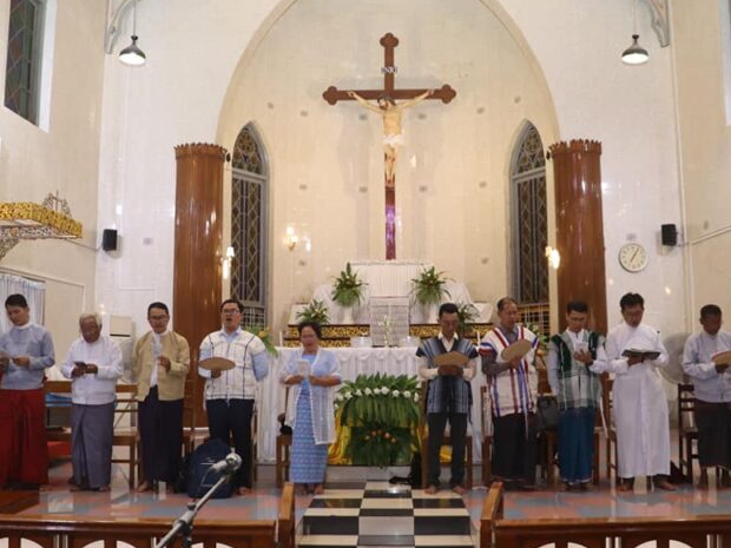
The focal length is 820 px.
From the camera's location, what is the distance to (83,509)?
5917 millimetres

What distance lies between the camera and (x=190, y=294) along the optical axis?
11481 millimetres

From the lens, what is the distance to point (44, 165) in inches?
411

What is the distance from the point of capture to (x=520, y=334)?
672cm

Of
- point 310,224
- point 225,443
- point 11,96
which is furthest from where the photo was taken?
point 310,224

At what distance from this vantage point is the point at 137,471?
24.1 feet

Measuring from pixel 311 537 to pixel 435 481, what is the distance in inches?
61.7

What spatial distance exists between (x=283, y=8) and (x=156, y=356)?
7636mm

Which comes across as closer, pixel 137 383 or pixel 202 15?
pixel 137 383

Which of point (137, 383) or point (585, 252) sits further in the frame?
point (585, 252)

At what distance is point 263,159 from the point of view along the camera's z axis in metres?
14.4

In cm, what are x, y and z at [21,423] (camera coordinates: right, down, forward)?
(-279, 121, 669)

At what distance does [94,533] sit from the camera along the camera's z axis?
3417 mm

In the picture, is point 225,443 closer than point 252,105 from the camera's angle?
Yes

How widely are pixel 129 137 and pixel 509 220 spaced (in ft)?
21.2

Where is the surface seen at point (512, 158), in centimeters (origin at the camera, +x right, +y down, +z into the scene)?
(257, -202, 1430)

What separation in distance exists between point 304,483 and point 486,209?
29.1 ft

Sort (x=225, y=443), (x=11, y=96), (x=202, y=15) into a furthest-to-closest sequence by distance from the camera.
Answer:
(x=202, y=15)
(x=11, y=96)
(x=225, y=443)

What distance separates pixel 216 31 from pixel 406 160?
4310 mm

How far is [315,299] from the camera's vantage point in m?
12.8

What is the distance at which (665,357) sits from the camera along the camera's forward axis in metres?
6.62

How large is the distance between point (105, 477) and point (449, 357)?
118 inches

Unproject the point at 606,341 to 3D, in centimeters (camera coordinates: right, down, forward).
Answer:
(202, 56, 683)
